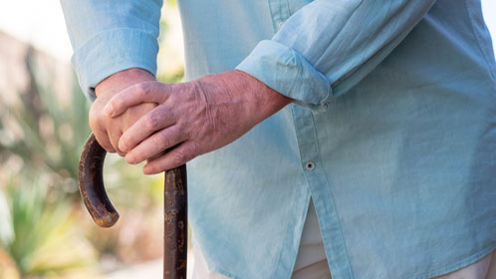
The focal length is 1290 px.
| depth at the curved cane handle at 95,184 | 5.5 feet |
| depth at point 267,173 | 5.9 feet |
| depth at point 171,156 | 5.2 feet |
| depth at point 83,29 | 5.5 feet |
